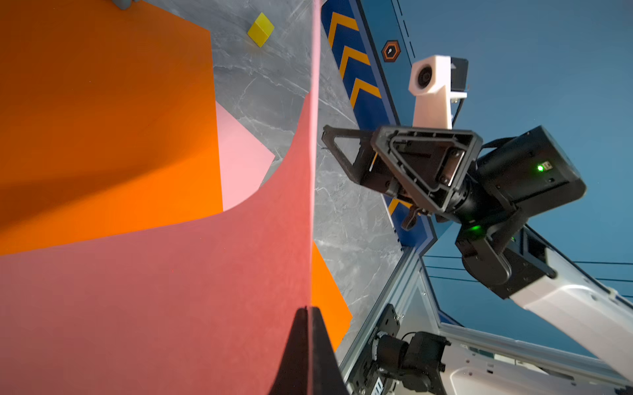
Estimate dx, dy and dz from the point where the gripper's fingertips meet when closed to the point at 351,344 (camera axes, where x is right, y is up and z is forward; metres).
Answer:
(0.088, -0.244, 0.366)

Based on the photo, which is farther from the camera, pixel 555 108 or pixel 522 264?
pixel 555 108

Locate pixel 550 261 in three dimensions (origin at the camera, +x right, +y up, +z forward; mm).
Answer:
(264, -69, 241)

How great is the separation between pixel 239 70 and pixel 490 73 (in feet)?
1.587

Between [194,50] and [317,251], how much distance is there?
1.193 ft

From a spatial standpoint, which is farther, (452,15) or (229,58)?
(452,15)

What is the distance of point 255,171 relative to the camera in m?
0.357

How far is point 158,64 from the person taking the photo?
0.933 ft

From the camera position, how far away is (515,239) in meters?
0.251

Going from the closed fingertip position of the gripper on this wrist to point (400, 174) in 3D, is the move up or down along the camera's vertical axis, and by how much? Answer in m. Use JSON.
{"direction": "up", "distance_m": 0.066}

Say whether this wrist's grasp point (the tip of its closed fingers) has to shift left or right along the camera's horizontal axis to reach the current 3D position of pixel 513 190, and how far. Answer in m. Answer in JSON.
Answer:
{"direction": "right", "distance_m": 0.202}

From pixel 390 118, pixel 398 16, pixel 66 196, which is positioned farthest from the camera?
pixel 390 118

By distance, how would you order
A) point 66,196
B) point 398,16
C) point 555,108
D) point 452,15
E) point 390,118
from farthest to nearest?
point 390,118 > point 398,16 > point 452,15 > point 555,108 > point 66,196

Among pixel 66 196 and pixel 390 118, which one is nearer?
pixel 66 196

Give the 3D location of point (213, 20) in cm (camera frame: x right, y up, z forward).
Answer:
(-15.1, 25.6, 34.7)

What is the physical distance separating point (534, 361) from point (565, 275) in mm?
561

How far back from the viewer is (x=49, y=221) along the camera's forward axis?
20.5 cm

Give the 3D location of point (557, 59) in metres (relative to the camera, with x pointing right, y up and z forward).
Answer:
(0.429, 0.218, 0.381)

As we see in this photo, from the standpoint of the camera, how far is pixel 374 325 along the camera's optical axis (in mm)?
501

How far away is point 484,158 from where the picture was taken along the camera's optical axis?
23.6 centimetres

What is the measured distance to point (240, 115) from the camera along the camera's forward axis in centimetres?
35.4

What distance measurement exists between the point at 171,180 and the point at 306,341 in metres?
0.272

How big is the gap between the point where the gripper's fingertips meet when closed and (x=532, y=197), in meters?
0.250

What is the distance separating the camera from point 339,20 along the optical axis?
1.917 ft

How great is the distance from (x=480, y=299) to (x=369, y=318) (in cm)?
37.9

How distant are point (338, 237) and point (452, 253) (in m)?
0.390

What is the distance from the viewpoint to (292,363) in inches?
2.58
